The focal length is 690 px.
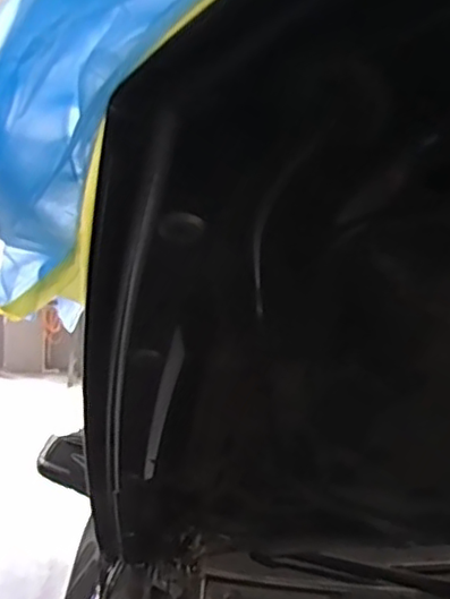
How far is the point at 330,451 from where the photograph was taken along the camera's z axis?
29.88 inches

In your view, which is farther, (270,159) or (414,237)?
(414,237)

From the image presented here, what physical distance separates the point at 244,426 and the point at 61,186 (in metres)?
0.421

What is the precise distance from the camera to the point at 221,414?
2.138 feet

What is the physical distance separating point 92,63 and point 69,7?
0.023 meters

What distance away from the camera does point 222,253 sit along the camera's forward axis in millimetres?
382

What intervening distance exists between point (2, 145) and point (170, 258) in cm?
11.4

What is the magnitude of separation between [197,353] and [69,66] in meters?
0.260

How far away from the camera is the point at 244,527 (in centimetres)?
99.7

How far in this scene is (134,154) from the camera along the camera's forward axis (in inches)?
12.13

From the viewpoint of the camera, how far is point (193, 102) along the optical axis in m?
0.280

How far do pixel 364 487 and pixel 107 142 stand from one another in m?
0.676

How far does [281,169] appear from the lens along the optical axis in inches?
12.41

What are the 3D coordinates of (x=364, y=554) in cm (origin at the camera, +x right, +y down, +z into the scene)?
(25.7, 47.1, 124.2)

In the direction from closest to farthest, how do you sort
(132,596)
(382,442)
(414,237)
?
(414,237) → (382,442) → (132,596)

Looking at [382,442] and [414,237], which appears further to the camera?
[382,442]

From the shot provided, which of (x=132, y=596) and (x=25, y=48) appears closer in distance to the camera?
(x=25, y=48)

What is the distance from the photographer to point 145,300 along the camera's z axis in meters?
0.434

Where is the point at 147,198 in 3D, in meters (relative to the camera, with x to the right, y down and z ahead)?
(-0.037, -0.049, 0.337)

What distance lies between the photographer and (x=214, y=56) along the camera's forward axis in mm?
259

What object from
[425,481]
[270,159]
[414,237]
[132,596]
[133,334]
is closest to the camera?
[270,159]

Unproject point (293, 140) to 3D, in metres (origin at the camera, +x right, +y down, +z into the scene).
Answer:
(0.029, -0.068, 0.298)

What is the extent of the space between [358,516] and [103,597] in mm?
480
